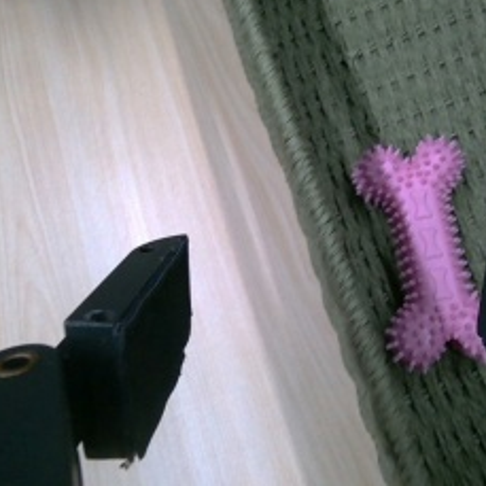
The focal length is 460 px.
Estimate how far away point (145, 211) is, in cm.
28.5
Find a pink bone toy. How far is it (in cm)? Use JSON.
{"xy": [429, 251], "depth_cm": 22.6}
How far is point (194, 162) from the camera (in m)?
0.289
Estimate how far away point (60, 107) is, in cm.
31.1
